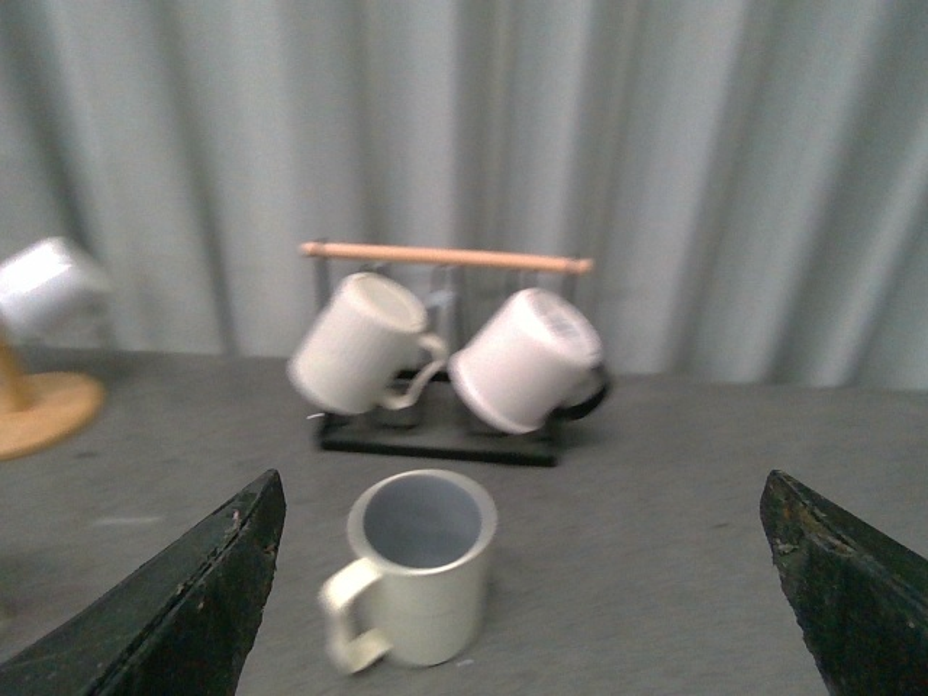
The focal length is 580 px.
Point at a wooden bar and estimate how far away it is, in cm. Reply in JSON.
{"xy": [363, 253], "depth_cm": 51.2}
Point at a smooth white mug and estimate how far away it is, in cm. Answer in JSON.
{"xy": [537, 351], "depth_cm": 43.9}
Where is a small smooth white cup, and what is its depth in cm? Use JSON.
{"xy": [424, 525], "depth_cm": 40.2}
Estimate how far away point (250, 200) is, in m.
0.597
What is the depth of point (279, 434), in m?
0.558
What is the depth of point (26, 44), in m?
0.533
